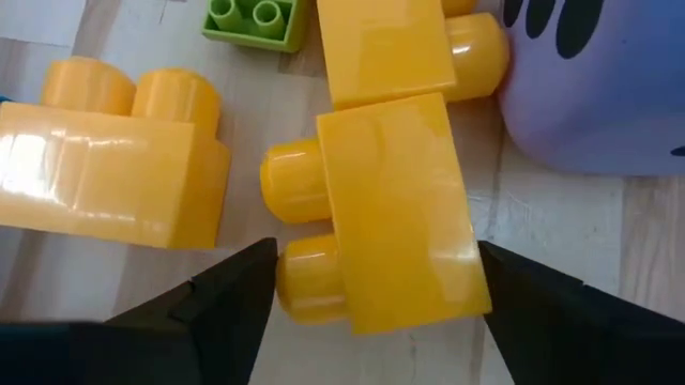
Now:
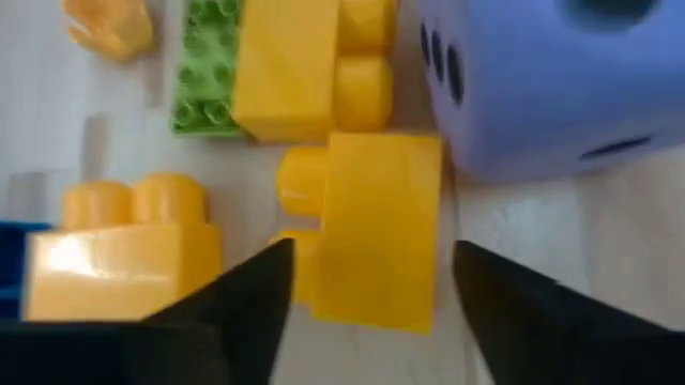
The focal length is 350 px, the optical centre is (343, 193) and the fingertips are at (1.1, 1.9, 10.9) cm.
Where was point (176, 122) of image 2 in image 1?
[209, 13]
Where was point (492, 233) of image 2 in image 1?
[528, 222]
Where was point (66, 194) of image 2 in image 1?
[54, 67]
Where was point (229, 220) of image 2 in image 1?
[241, 149]
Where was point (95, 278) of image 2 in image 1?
[70, 170]
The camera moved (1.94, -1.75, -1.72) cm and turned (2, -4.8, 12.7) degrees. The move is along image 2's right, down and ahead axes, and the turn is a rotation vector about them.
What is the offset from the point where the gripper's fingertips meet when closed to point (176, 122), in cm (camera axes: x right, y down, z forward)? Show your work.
Same point in image 1: (209, 13)
Lens distortion: small
With the camera's turn undone = (209, 13) rotated by (-2, 4.8, -12.7) degrees = (210, 62)
Shift in y = 62 - 122 = -60 px
Pixels from centre = 62 - 193 = -131 px
Depth = (focal length × move down - pixels from centre × move ahead) / shift = (350 × (-1.75) - (-131) × (-1.72)) / (-60) = (-612.5 - 225.32) / (-60) = -837.82 / (-60) = 14.0 cm
Right of the camera = (x - centre x) × depth / focal length = (176 - 343) × 14.0 / 350 = -6.7 cm
Down from the camera = (y - centre y) × depth / focal length = (122 - 193) × 14.0 / 350 = -2.8 cm
Offset = (right, down, depth) - fingertips = (-6.7, -2.8, 14.0) - (1.1, 1.9, 10.9) = (-7.8, -4.7, 3.1) cm
Is that point where the fingertips would close? no
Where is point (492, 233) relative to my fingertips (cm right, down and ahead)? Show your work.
Same point in image 1: (528, 222)
Lens distortion: small
With the camera's turn undone = (528, 222) rotated by (-2, 4.8, -12.7) degrees = (571, 189)
Shift in x = 571 - 492 = 79 px
Pixels from centre = 571 - 343 = 228 px
Depth = (focal length × move right - pixels from centre × move ahead) / shift = (350 × 1.94 - 228 × (-1.72)) / 79 = (679 - (-392.16)) / 79 = 1071.16 / 79 = 13.6 cm
Right of the camera = (x - centre x) × depth / focal length = (492 - 343) × 13.6 / 350 = 5.8 cm
Down from the camera = (y - centre y) × depth / focal length = (233 - 193) × 13.6 / 350 = 1.6 cm
Offset = (right, down, depth) - fingertips = (5.8, 1.6, 13.6) - (1.1, 1.9, 10.9) = (4.7, -0.3, 2.7) cm
Is that point where the fingertips would close? no
